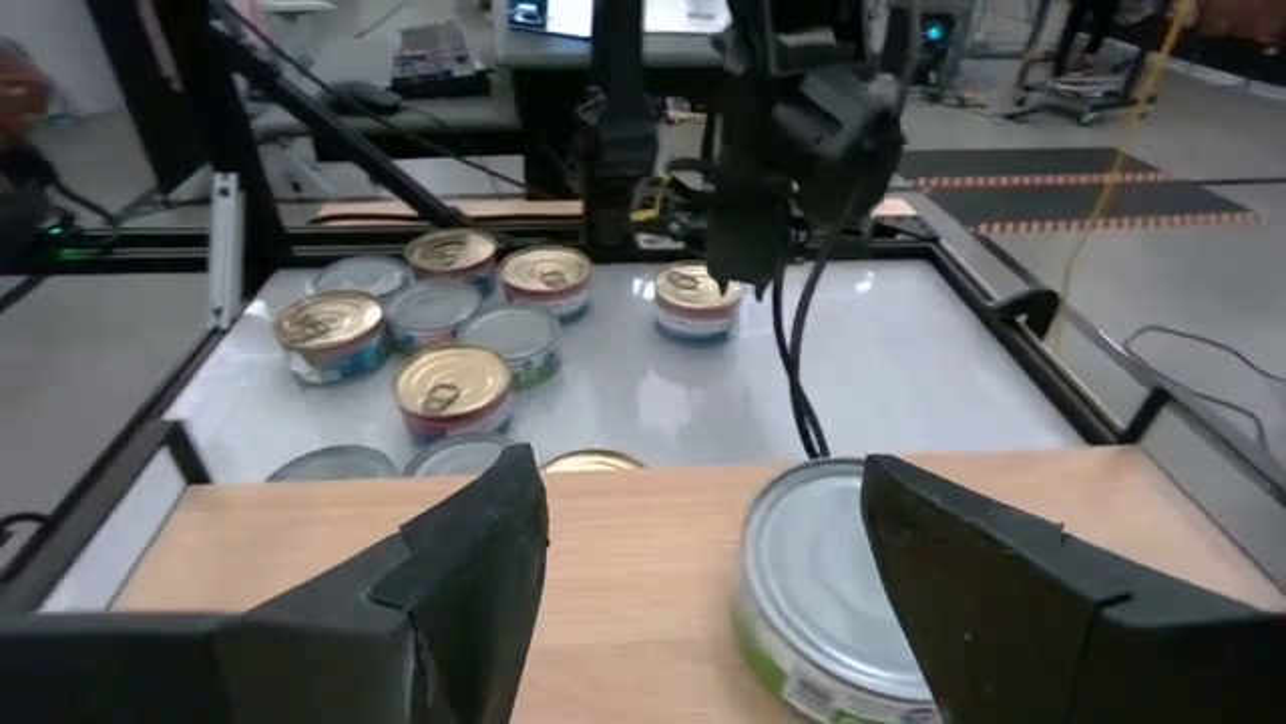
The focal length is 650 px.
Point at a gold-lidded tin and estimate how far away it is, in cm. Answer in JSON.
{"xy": [543, 270], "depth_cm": 63.1}
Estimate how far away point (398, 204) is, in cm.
80.4
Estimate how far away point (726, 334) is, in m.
0.625
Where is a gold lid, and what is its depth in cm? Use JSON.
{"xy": [453, 381], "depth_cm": 49.0}
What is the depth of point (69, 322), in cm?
208.2
